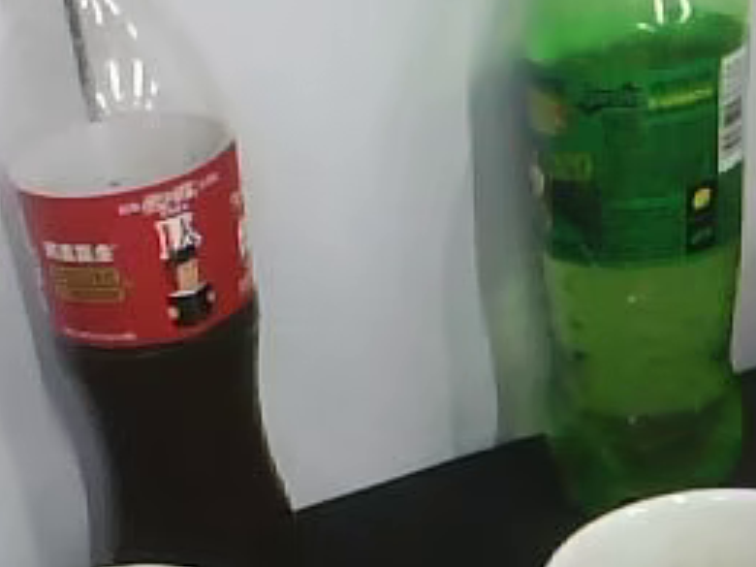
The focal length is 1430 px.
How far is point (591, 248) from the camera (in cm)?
41.3
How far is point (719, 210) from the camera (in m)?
0.401
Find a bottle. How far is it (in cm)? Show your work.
Location: (638, 18)
Endpoints: (533, 143), (742, 143)
Size in the image = 742 - 533 = 209 px
Actual size ≈ 5.6 cm
Depth = focal length × actual size / size in the image = 1430 × 5.6 / 209 = 38.3 cm
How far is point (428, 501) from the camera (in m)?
0.485
